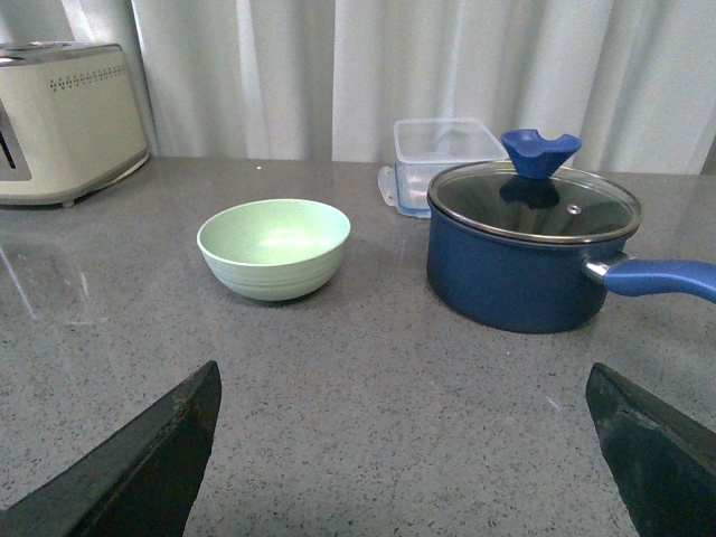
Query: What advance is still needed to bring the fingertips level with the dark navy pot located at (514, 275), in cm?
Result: Still 20.0cm.
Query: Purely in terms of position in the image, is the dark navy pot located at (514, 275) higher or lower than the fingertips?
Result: The dark navy pot located at (514, 275) is higher in the image.
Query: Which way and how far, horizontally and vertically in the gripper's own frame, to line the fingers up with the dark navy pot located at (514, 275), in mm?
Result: It's 103mm right and 91mm down in the gripper's frame.
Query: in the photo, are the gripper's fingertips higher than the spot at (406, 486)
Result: Yes.
